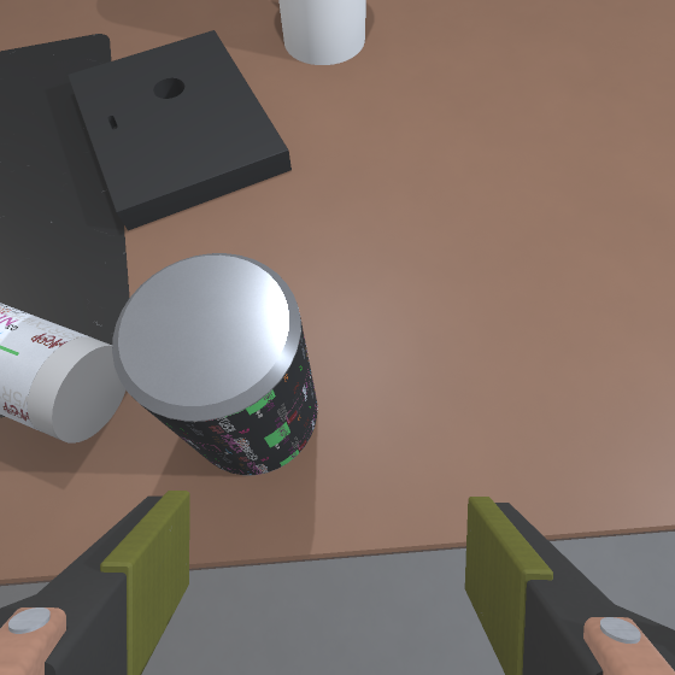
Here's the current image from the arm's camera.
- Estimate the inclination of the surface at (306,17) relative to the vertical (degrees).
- about 0°
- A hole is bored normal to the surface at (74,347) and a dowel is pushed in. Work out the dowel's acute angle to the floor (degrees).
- about 57°
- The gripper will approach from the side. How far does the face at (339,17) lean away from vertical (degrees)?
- about 0°
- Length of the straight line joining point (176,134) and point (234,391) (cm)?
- about 27 centimeters
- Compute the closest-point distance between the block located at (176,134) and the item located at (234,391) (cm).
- about 13 centimeters
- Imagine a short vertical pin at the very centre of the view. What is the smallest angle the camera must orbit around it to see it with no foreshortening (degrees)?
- about 63°
